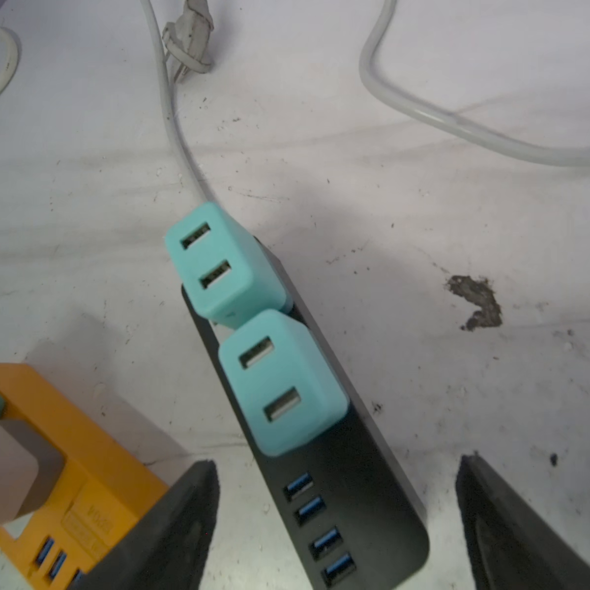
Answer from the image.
Depth reading at the teal plug at pixel (291, 396)? Use m. Tell me briefly.
Roughly 0.106 m.

the move, not forward, that aims the claw at the teal plug at pixel (291, 396)? Use m. Tell me briefly.
Needs 0.012 m left and 0.010 m up to point at the teal plug at pixel (291, 396).

